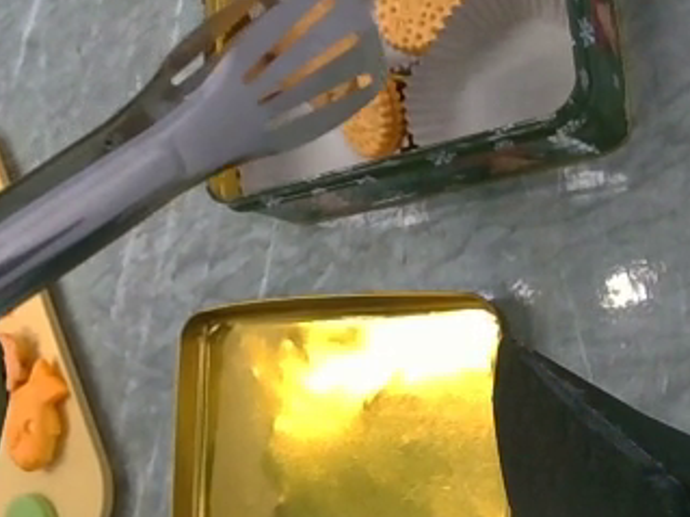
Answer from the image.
Looking at the spot at pixel column 297, row 11 and the square tin at column 453, row 161, the camera sits closer to the spot at pixel column 297, row 11.
Looking at the spot at pixel column 388, row 24 and the spot at pixel column 182, row 14, the camera sits closer to the spot at pixel column 388, row 24.
Looking at the spot at pixel column 401, row 117 and the spot at pixel column 70, row 37, the camera sits closer to the spot at pixel column 401, row 117.
The scene depth at the spot at pixel column 554, row 286 is 337 mm.
The camera sees the spot at pixel column 593, row 158 at a depth of 335 mm.
The real-world distance between the square tin at column 453, row 161 and the spot at pixel column 297, row 11 is approximately 92 mm.
